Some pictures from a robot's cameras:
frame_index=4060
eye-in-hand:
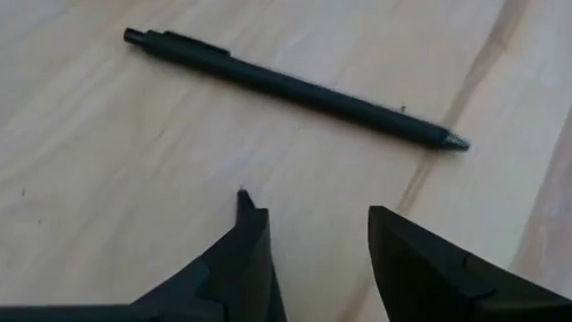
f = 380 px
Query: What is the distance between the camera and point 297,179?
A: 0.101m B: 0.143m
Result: B
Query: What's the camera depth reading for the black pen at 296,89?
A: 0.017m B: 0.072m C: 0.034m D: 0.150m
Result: D
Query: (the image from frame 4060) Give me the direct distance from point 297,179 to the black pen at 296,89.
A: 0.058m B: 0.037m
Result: B
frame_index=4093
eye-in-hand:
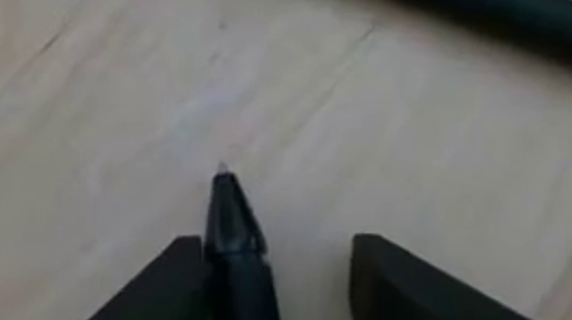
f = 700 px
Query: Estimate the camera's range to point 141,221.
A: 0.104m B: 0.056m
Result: A
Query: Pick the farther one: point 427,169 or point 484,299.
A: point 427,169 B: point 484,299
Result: A
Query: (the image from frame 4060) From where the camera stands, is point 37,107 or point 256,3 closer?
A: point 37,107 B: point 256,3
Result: A
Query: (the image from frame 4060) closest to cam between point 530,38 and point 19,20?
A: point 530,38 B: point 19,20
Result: B
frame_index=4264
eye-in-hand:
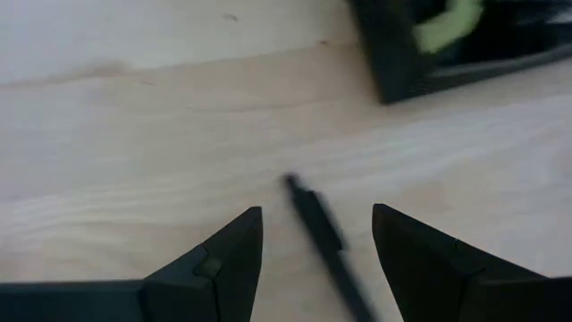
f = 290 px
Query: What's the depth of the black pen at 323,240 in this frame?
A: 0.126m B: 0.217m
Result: A
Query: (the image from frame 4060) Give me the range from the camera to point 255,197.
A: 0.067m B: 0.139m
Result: B
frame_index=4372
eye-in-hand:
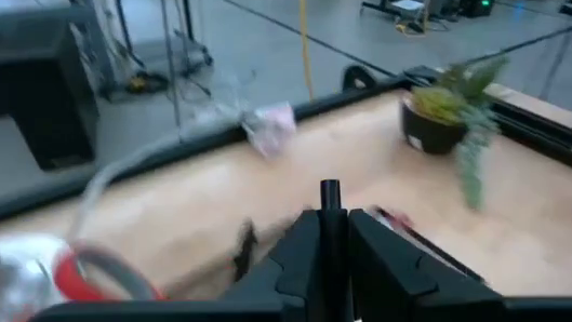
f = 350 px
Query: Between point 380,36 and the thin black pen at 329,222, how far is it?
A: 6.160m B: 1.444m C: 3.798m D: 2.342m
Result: C
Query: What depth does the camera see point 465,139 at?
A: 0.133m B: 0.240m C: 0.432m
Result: C
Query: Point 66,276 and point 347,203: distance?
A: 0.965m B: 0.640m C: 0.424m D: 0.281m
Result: D
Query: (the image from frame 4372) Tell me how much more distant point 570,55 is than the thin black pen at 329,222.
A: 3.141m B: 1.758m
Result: A
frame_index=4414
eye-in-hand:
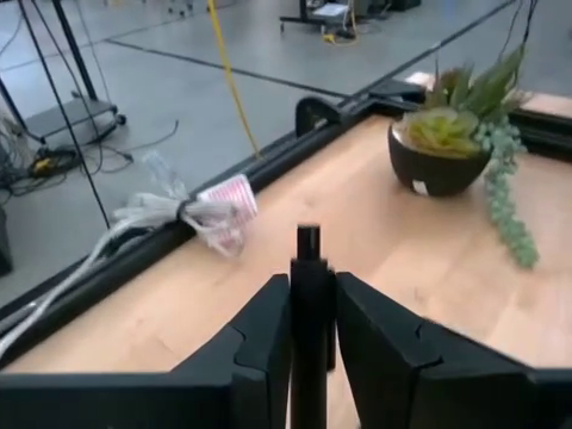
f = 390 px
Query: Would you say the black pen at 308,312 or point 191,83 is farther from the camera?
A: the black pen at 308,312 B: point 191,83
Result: B
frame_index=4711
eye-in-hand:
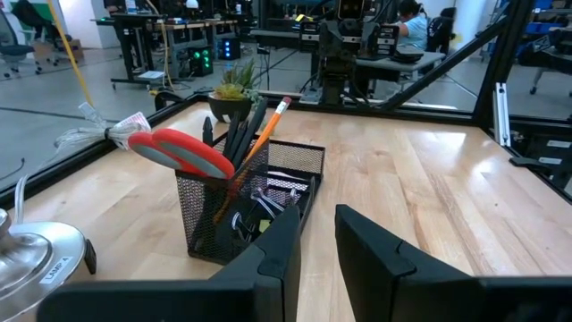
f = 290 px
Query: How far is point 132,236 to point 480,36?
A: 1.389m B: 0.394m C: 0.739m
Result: C
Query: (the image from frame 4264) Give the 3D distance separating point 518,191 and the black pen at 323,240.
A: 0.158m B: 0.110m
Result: B
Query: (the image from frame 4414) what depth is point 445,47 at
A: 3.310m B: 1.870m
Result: A
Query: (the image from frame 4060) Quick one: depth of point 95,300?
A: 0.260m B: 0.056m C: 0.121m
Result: C
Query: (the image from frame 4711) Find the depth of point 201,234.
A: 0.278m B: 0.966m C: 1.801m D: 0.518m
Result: A
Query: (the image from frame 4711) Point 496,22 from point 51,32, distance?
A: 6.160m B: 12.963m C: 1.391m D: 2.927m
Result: A
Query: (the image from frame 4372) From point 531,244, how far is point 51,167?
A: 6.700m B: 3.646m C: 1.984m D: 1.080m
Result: C
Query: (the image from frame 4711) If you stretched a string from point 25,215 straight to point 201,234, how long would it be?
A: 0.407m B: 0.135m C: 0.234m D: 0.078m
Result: C
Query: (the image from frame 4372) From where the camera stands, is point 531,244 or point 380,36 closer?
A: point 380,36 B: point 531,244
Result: B
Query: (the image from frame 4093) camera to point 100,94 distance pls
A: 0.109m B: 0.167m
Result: A
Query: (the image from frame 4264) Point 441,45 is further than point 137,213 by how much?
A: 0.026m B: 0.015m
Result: A
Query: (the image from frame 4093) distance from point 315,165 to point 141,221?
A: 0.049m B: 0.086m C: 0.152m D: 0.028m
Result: D
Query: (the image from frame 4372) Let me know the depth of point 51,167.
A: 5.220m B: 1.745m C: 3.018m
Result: B
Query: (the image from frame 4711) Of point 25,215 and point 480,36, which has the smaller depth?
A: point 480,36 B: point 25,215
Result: B
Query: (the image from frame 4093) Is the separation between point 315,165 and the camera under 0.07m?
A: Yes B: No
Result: B
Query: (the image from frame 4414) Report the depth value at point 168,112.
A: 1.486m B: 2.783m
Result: B
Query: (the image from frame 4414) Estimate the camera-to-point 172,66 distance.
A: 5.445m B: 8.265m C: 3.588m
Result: C
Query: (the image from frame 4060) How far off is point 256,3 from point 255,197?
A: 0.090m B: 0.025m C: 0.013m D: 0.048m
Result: A
